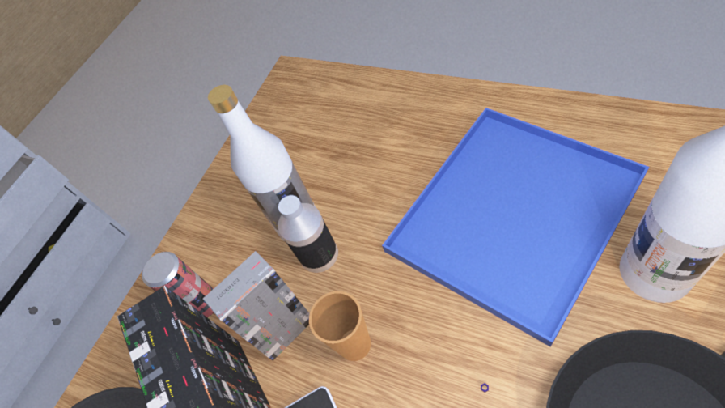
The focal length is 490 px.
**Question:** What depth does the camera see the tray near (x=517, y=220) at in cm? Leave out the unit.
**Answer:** 73.6

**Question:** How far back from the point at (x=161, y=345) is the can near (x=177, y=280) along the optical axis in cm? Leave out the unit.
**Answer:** 14.6

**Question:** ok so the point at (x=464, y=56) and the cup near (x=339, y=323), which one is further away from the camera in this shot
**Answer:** point at (x=464, y=56)

